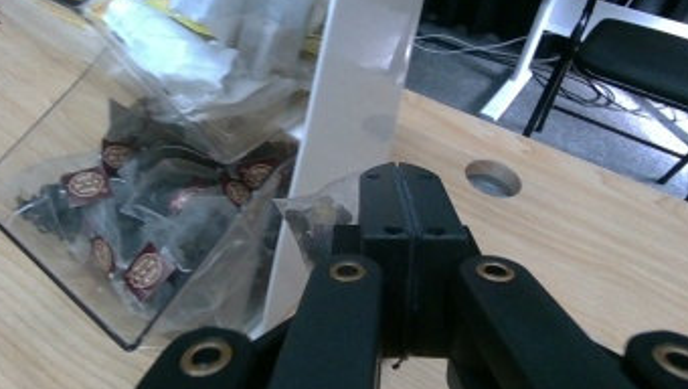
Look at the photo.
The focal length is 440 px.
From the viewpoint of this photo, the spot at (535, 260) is 319 mm away.
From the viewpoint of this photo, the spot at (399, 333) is 83 mm away.
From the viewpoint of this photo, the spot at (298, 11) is 156 mm away.
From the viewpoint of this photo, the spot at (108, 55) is 150 mm away.
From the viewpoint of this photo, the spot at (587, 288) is 305 mm away.
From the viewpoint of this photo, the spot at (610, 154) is 1461 mm away.
